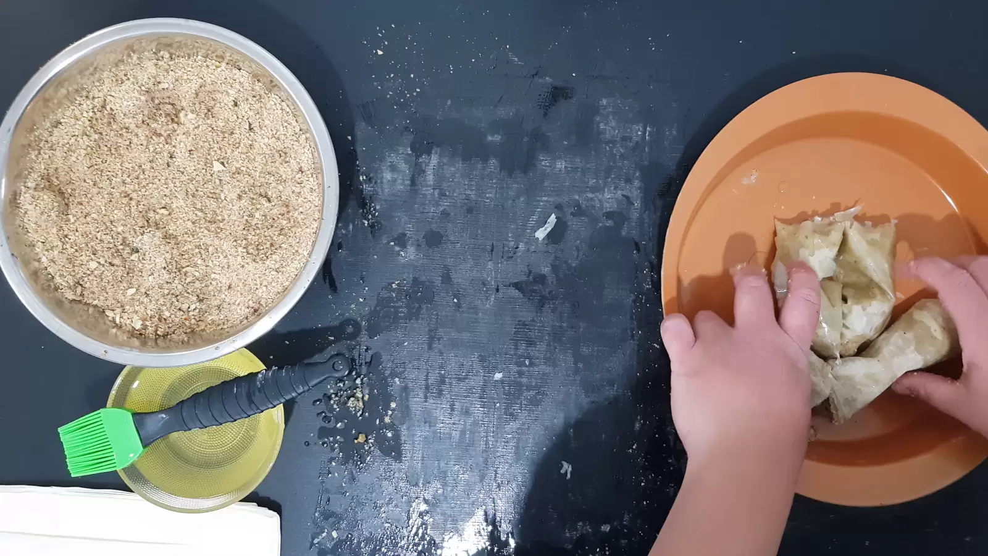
[INFO] the silicone pastry brush actual length: 19.2 cm.
[INFO] the yellow glass bowl seen at (200, 450) breadth: 12.6 cm.
